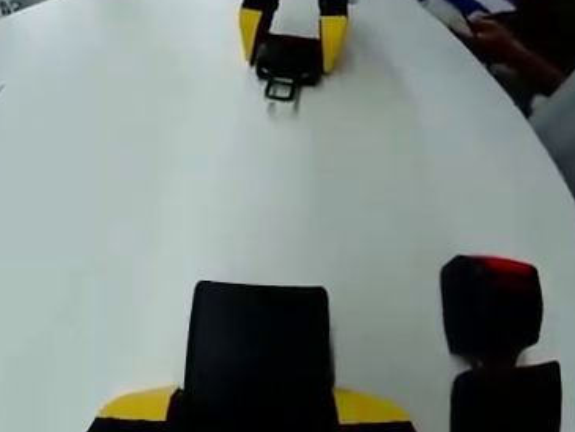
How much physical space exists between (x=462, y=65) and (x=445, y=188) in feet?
0.724

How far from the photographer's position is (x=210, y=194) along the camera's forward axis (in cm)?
18.1

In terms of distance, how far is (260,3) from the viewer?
0.771ft

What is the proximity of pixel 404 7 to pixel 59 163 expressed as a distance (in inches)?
20.07

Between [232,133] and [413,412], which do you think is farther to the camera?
[232,133]

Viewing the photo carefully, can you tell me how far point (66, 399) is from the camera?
0.108 meters

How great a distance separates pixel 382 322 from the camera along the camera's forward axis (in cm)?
14.6

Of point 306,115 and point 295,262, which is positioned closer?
point 295,262

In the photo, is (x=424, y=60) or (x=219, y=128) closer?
(x=219, y=128)

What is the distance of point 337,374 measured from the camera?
5.13 inches

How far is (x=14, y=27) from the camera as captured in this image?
0.396m

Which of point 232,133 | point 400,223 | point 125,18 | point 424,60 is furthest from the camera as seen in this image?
point 125,18

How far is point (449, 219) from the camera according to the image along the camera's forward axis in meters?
0.185

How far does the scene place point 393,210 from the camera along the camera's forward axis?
0.184m

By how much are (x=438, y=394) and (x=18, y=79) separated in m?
0.463

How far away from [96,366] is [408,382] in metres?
0.140

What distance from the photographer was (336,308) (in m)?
0.148

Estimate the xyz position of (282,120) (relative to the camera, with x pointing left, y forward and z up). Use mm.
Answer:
(2, 223, 65)

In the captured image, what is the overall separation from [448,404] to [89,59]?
0.408 m

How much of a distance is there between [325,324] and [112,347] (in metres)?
0.095

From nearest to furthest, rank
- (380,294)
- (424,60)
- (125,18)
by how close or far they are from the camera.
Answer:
(380,294) → (424,60) → (125,18)

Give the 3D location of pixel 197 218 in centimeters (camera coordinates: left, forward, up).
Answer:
(4.7, 17.1, -0.1)

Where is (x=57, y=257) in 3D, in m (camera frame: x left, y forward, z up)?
(0.123, 0.149, -0.022)
